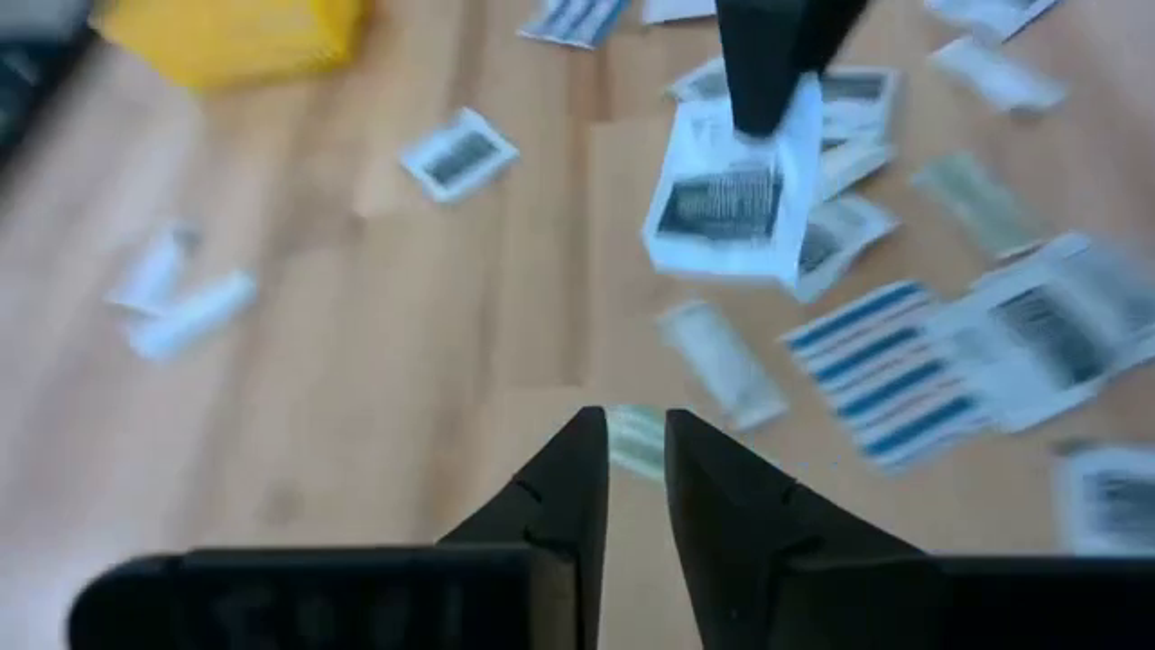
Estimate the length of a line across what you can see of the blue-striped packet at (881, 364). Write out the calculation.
Physical size ≈ 6.4 cm
Opposite edges: (852, 304), (927, 458)
Size in the image = √((927 − 852)² + (458 − 304)²) = 171 px
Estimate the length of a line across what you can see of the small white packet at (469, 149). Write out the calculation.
Physical size ≈ 4.9 cm
Opposite edges: (423, 183), (495, 131)
Size in the image = √((495 − 423)² + (183 − 131)²) = 89 px
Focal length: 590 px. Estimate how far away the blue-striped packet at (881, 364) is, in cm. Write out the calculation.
Distance = focal length × physical size / size in the image = 590 × 6.4 / 171 = 22.1 cm
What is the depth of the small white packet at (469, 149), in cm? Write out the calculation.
Distance = focal length × physical size / size in the image = 590 × 4.9 / 89 = 32.5 cm
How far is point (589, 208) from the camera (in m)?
0.285
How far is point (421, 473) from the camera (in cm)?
23.3
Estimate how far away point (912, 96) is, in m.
0.281
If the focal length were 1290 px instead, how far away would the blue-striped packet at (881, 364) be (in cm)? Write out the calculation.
Distance = focal length × physical size / size in the image = 1290 × 6.4 / 171 = 48.3 cm
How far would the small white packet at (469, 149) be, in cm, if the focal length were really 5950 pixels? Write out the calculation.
Distance = focal length × physical size / size in the image = 5950 × 4.9 / 89 = 327.6 cm
